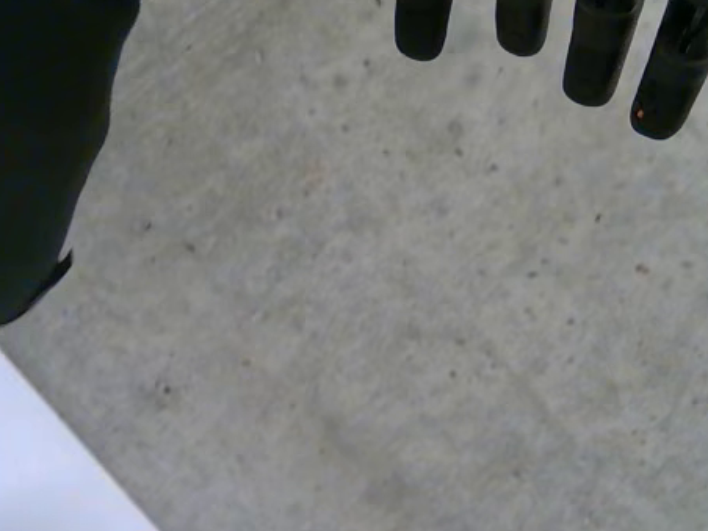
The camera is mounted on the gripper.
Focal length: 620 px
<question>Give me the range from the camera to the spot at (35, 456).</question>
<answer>0.444 m.</answer>
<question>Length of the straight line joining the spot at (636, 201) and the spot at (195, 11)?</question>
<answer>0.410 m.</answer>
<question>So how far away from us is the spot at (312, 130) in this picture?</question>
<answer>0.525 m.</answer>
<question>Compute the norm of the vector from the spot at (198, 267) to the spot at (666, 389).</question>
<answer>0.409 m.</answer>
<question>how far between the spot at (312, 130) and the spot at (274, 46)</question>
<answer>0.079 m.</answer>
